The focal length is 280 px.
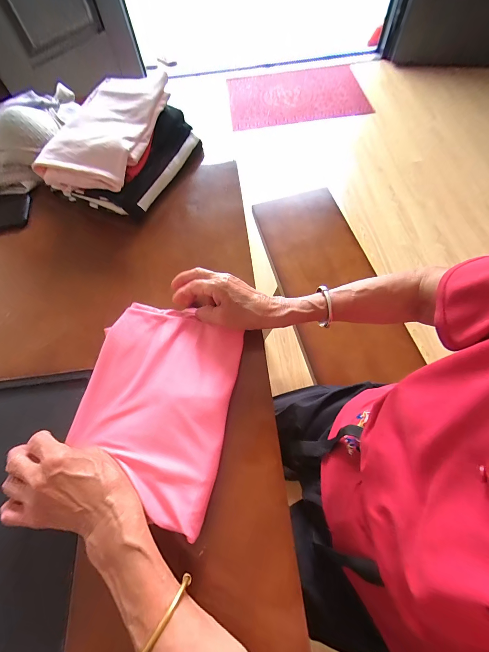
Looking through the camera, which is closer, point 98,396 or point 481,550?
point 481,550

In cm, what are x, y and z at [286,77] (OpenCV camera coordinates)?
(30.7, -182.0, 204.1)

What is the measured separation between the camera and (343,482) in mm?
360

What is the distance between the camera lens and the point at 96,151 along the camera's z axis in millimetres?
436

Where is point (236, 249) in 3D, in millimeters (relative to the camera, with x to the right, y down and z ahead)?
(-13, -122, 442)

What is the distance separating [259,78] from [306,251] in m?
2.10

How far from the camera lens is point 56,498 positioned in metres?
0.26

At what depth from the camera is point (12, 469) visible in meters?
0.27

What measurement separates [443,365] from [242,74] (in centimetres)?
252.3

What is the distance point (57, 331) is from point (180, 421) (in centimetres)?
23.8

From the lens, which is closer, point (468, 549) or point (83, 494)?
point (468, 549)

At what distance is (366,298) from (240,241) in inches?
8.38

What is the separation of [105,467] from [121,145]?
0.45 m

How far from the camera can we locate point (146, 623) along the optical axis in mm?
211

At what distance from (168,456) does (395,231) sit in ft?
4.46

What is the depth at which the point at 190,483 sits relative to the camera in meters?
0.29

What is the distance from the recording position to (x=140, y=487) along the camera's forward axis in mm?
288

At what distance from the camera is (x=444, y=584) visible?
207mm

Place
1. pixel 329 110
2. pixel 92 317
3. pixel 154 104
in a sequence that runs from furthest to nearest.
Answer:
pixel 329 110, pixel 154 104, pixel 92 317

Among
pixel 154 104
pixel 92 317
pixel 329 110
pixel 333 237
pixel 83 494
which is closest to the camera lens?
pixel 83 494

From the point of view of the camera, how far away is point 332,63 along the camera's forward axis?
6.649ft

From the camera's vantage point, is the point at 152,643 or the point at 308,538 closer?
the point at 152,643

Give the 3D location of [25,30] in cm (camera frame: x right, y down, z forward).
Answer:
(-109.4, -147.6, 139.0)
